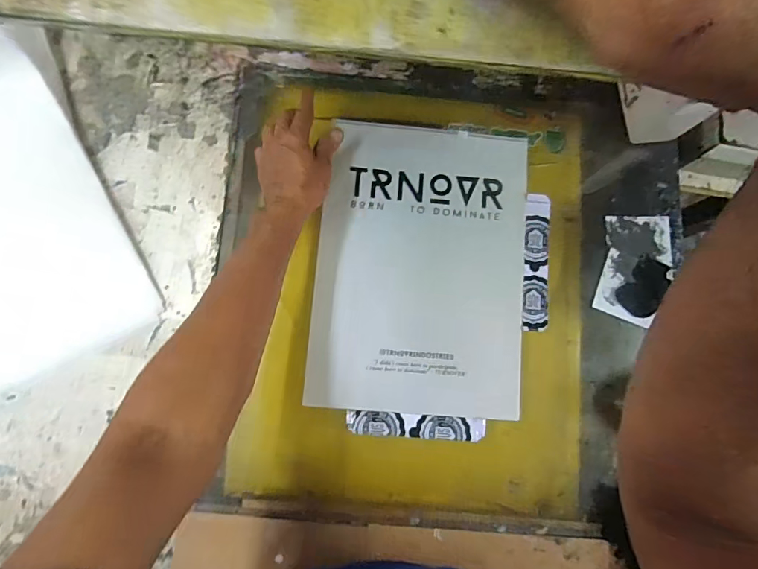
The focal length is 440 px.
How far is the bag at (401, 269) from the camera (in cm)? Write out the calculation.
Edges: (414, 126), (414, 414)
Actual span ≈ 34.7 cm
Apparent span = 414 − 126 = 288 px
Depth = focal length × actual span / apparent span = 440 × 34.7 / 288 = 53.0 cm
